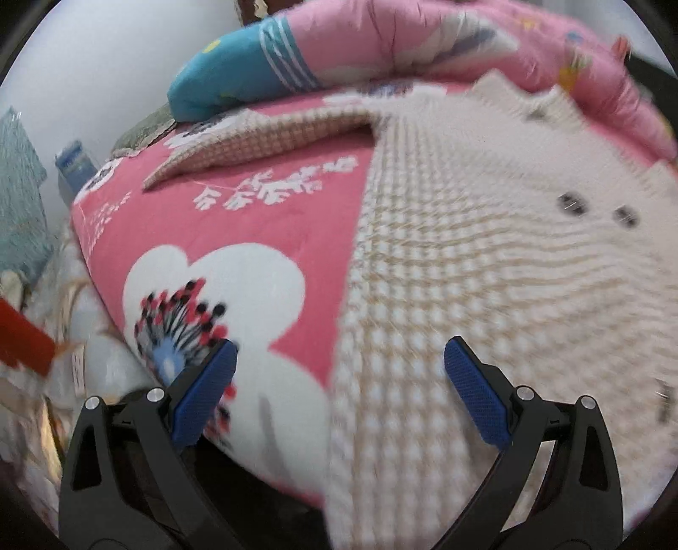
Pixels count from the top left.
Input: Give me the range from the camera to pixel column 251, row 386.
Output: 5.2 inches
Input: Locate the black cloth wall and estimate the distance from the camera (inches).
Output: I can't tell, because I don't see any black cloth wall.
